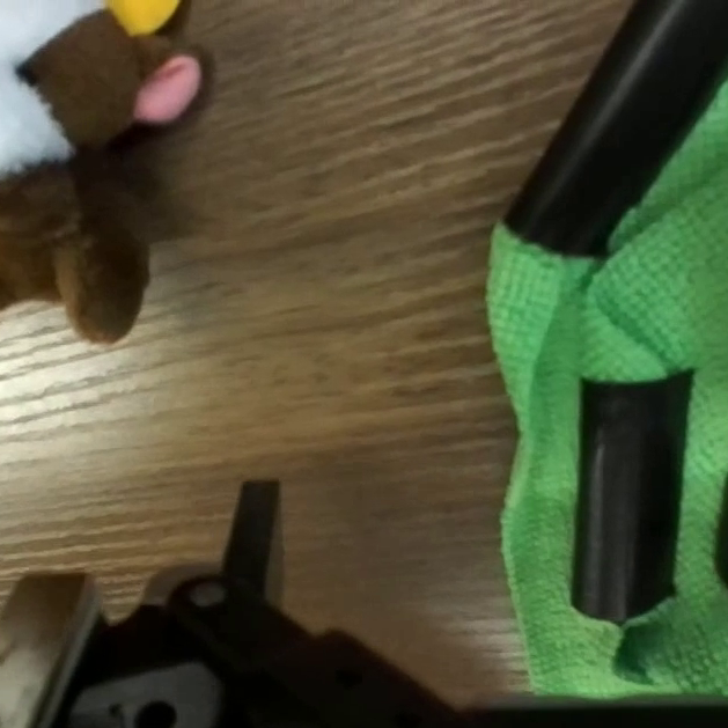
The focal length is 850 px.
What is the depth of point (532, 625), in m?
0.179
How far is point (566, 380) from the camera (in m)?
0.156
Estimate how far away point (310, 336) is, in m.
0.174
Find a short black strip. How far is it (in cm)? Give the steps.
Position in the image: (630, 497)
Opposite edges: (578, 491), (679, 501)
Apparent size = sqrt((679 - 578)**2 + (501 - 491)**2) = 101 px
Actual size ~ 1.9 cm
Depth = focal length * actual size / apparent size = 850 * 1.9 / 101 = 16.0 cm
